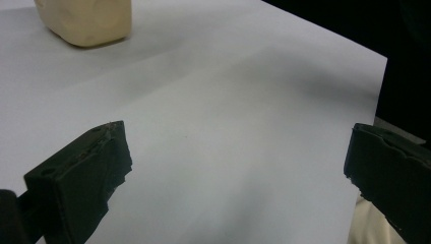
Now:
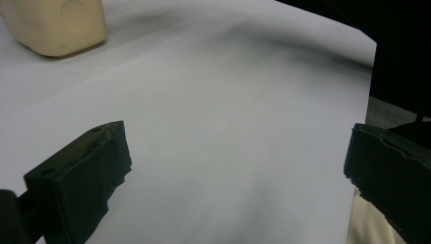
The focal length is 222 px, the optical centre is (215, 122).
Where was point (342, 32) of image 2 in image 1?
[354, 50]
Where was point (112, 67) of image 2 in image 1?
[134, 62]
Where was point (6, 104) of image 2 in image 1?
[37, 86]
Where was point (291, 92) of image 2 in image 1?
[302, 102]
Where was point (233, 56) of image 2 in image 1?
[248, 63]
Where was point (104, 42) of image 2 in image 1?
[129, 36]
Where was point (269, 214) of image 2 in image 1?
[275, 214]
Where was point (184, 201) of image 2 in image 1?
[196, 194]
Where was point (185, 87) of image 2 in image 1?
[202, 88]
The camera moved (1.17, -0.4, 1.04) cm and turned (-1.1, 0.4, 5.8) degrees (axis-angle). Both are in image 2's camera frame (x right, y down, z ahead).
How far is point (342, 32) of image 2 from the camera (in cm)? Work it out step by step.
Match in image 1: (354, 50)
Lens distortion: small
With the camera's turn undone = (354, 50) rotated by (1.1, -0.4, -5.8) degrees = (345, 32)
Shift in x = 345 - 342 = 3 px, too small to triangulate
Depth by eye ≈ 43.9 cm
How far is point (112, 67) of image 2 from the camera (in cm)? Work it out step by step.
Match in image 1: (134, 62)
Lens distortion: small
With the camera's turn undone = (134, 62) rotated by (1.1, -0.4, -5.8) degrees = (126, 66)
Shift in x = 126 - 112 = 14 px
Pixels from centre = 126 - 215 = -89 px
Depth = (focal length · move right - pixels from centre · move ahead) / shift = (222 · 1.17 - (-89) · 1.04) / 14 = (259.74 - (-92.56)) / 14 = 352.3 / 14 = 25.2 cm
